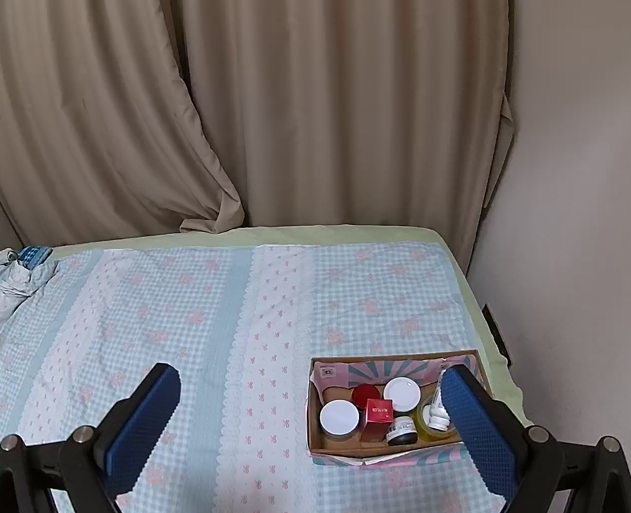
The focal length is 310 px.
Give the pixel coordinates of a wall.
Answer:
[610,238]

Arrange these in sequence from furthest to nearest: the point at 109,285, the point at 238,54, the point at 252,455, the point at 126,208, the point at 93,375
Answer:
1. the point at 126,208
2. the point at 109,285
3. the point at 238,54
4. the point at 93,375
5. the point at 252,455

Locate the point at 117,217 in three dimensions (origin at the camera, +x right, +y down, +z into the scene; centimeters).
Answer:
(-75.3, -16.2, 99.6)

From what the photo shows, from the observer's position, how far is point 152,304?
755mm

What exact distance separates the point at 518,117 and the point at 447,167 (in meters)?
0.294

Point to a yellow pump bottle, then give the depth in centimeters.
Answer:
[432,422], 44.5 centimeters

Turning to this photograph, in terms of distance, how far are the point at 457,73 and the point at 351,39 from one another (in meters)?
0.315

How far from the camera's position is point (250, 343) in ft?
2.154

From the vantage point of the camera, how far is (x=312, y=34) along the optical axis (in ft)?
2.231

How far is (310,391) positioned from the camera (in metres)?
0.467

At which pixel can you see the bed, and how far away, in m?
(208, 319), 0.715 m

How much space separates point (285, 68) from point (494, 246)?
84.1cm

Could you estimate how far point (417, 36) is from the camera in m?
0.685

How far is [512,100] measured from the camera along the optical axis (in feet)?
2.274

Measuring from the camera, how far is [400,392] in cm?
49.5

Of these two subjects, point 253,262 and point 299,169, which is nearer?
point 253,262

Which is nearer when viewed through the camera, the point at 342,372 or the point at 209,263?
the point at 342,372

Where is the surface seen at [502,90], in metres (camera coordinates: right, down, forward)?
(0.543, -0.494, 0.681)

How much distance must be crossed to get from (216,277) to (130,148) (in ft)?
1.740

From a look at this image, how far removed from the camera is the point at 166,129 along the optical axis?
79.9 centimetres

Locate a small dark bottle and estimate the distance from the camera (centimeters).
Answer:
[401,432], 43.6 centimeters

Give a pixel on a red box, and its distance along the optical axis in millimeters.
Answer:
[377,417], 417 millimeters

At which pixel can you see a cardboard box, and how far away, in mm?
[359,452], 386 mm
